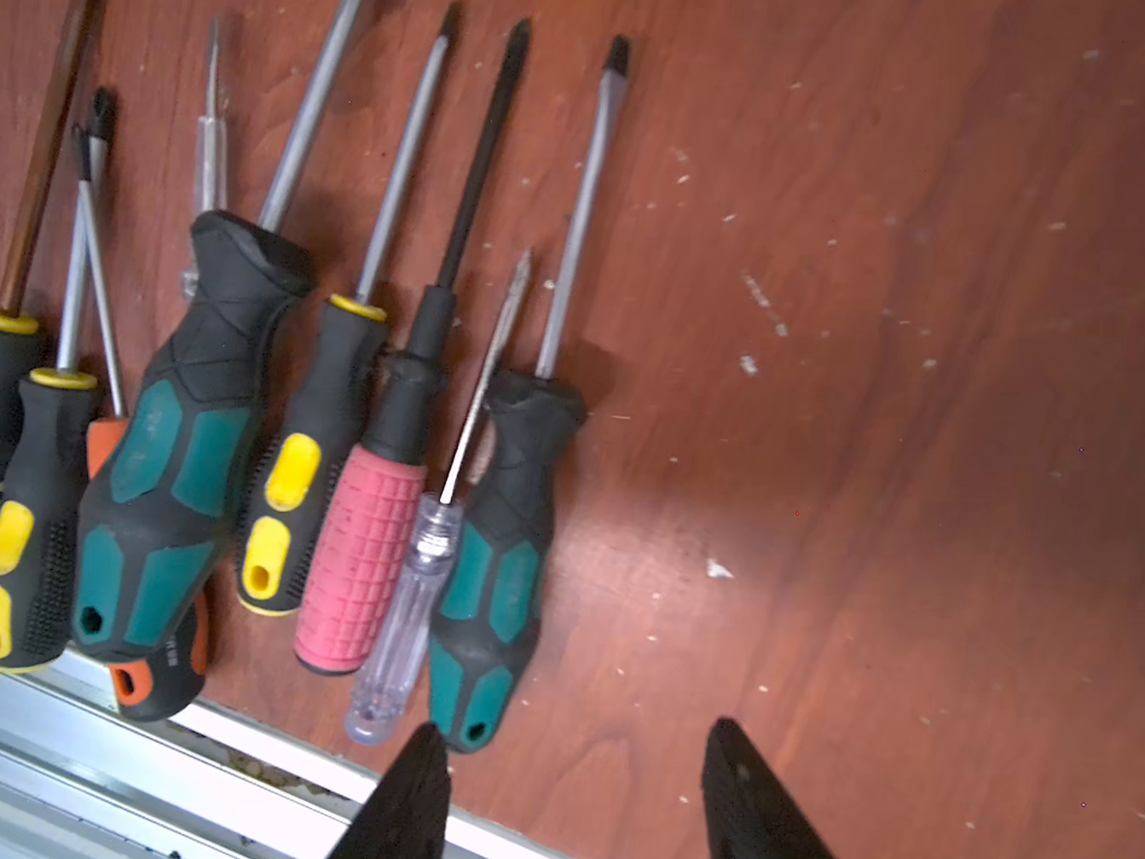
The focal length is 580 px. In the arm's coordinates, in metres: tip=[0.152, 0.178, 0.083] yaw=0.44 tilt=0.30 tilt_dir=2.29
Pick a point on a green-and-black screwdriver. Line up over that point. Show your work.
Green-and-black screwdriver: pixel (499, 548)
Spot straight below the gripper: (593, 556)
Gap right in the image ≈ -0.022 m
Gap up in the image ≈ 0.012 m
Image right, in the arm's axes = (cos(yaw), sin(yaw)) = (cos(0.44), sin(0.44)) = (0.905, 0.426)
Image up, in the arm's axes = (-sin(yaw), cos(yaw)) = (-0.426, 0.905)
Move = gap right · image right + gap up · image up = -0.022 · (0.905, 0.426) + 0.012 · (-0.426, 0.905) = (-0.025, 0.001) m
Goal = tip + move = (0.152, 0.178) + (-0.025, 0.001) = (0.127, 0.179) m
Distance to move = √((-0.025)² + 0.001²) = 0.025 m
Lined up before moving (within 0.02 m)? 0.025 ≥ 0.02, so no
